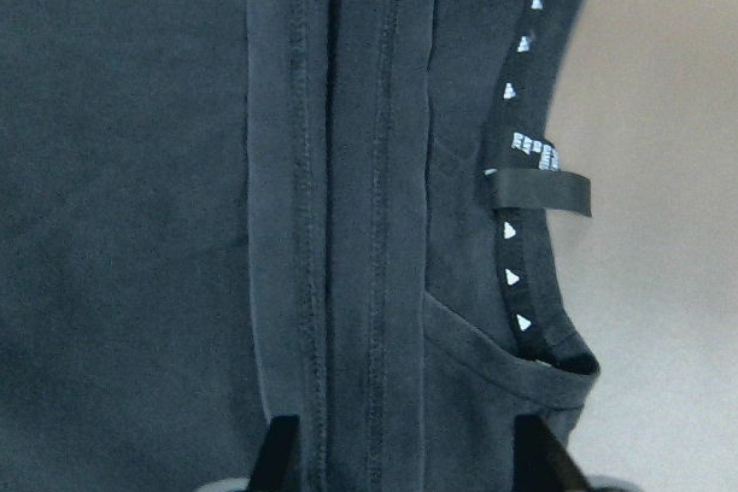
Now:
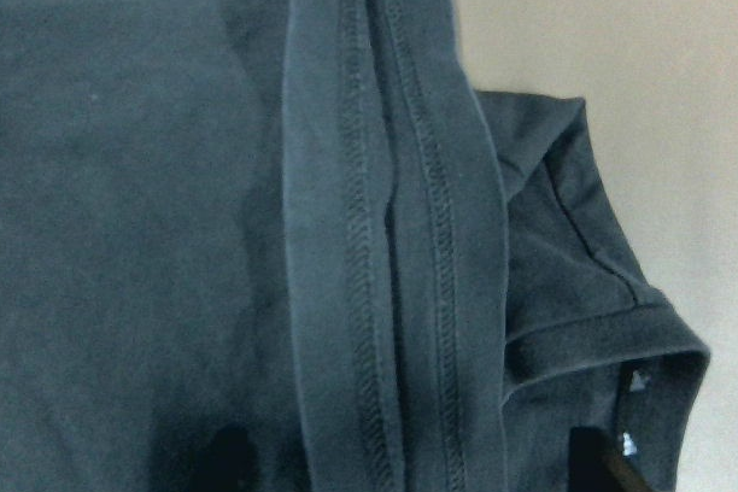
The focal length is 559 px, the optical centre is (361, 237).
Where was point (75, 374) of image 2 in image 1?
out of view
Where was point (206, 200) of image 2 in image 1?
out of view
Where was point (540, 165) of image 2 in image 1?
out of view
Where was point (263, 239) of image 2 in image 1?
out of view
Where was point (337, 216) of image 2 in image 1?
out of view
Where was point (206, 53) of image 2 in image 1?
out of view
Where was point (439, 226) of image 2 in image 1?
out of view
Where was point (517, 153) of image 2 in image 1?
out of view
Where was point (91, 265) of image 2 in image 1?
out of view
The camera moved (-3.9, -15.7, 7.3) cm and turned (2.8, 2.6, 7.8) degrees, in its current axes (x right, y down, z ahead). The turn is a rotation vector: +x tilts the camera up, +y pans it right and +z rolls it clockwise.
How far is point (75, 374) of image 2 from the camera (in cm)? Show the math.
In image 1: out of view, so can't triangulate
Estimated depth: about 14.9 cm
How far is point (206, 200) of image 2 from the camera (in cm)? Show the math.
In image 1: out of view, so can't triangulate
Estimated depth: about 16.4 cm
